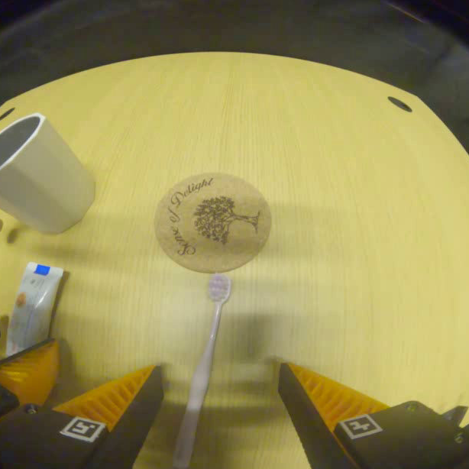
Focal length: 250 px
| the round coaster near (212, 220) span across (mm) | 97 |
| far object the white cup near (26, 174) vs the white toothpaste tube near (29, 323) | white toothpaste tube |
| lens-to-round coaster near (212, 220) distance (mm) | 196 |
